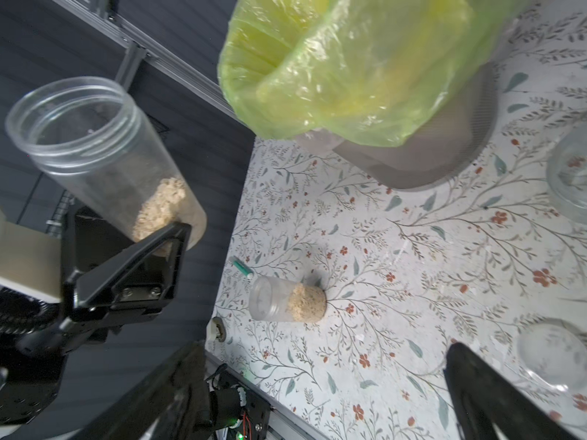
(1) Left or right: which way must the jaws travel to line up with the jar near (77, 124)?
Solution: left
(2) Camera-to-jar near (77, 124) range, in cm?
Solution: around 13.0 centimetres
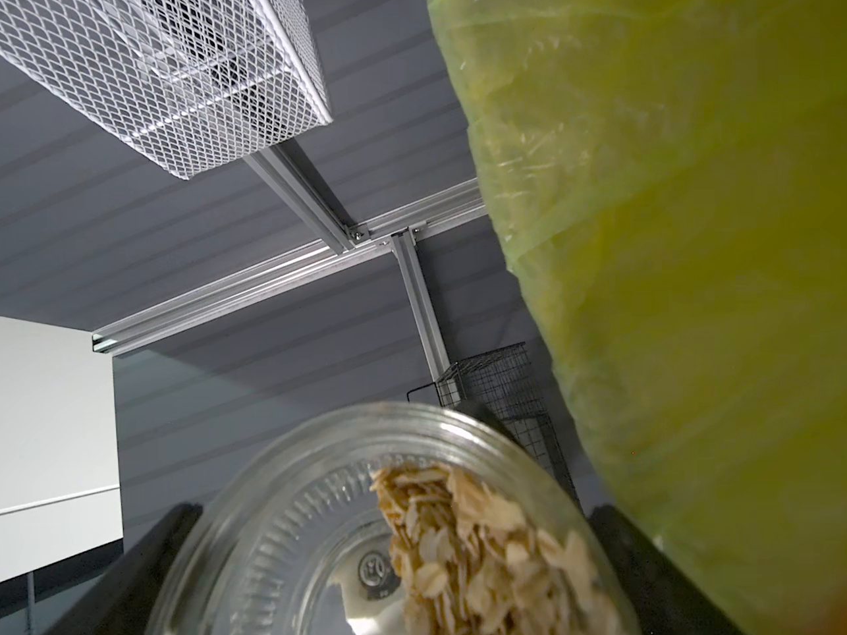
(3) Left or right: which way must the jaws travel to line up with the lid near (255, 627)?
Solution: left
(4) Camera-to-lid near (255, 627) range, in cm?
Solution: around 8.6 centimetres
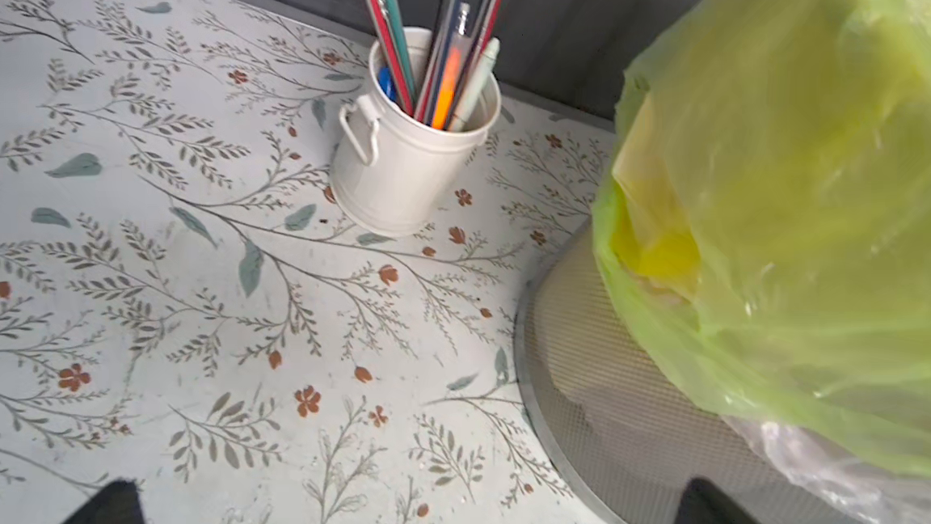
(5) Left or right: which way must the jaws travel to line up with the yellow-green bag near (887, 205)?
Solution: right
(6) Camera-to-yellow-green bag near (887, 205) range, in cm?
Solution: around 16.4 centimetres
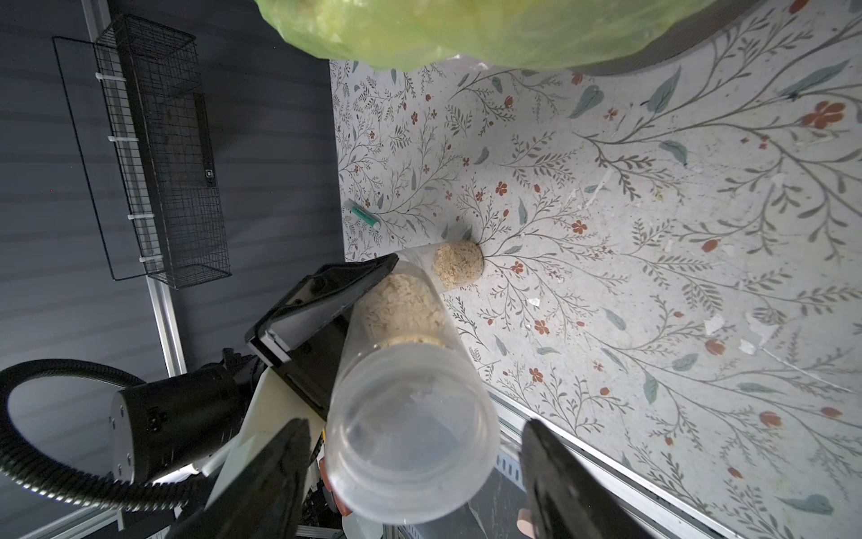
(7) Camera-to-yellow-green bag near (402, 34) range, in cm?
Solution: around 9.6 centimetres
